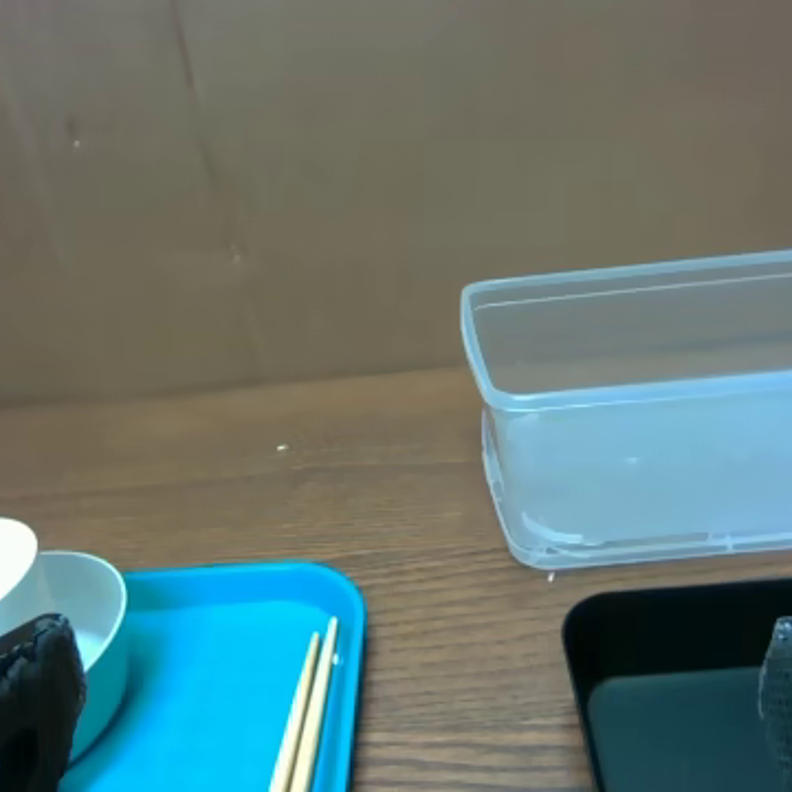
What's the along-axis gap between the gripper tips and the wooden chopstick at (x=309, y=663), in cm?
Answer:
17.9cm
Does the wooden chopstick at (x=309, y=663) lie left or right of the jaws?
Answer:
Left
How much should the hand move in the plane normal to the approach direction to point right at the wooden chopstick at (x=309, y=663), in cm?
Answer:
5.2cm left, then 18.2cm down
